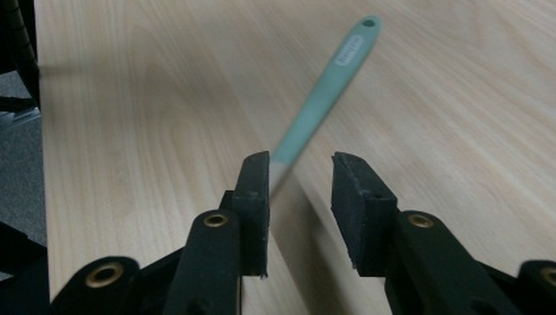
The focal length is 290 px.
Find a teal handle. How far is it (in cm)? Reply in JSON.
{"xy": [354, 49], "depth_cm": 15.0}
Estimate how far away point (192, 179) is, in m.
0.133
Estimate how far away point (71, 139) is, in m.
0.153
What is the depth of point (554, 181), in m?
0.113
